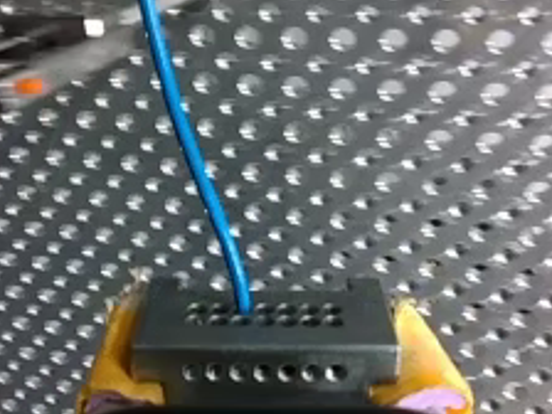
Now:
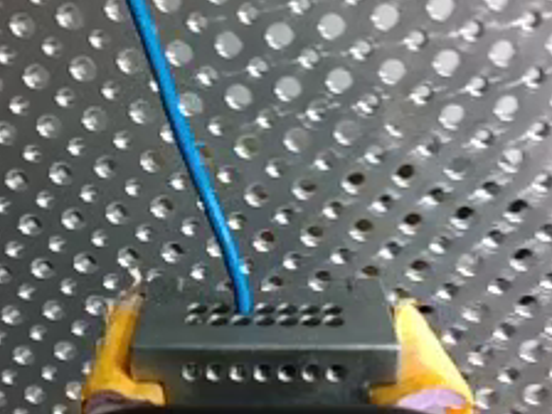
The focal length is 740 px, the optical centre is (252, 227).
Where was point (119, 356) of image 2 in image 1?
on the gripper
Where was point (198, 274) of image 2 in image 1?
hidden
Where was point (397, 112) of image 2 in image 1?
hidden
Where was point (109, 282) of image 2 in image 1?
hidden
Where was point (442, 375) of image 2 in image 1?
on the gripper
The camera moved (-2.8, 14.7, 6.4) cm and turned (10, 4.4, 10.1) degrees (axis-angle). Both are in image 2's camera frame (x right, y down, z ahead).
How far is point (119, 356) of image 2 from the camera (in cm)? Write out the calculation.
Match in image 1: it moves with the camera, so can't triangulate
Depth by eye ≈ 11.9 cm
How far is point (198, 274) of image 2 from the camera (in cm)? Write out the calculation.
Match in image 1: hidden, so can't triangulate
Depth by eye ≈ 31.8 cm
